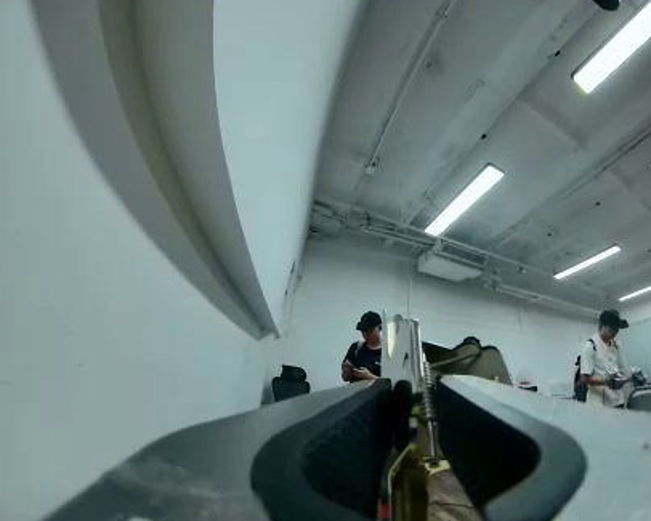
The surface at (590, 196) appears at a camera distance of 1.9 m.
From the viewpoint of this photo, the surface at (313, 287) is 3.4 m away.
In this image, the depth of the surface at (295, 276) is roughly 3.2 m.
The surface at (579, 294) lies at roughly 3.4 m from the camera.
Comparing the surface at (406, 204) with the surface at (608, 106), the object at greater depth is the surface at (406, 204).
distance from the surface at (295, 276) to the surface at (608, 106) is roughly 4.0 m
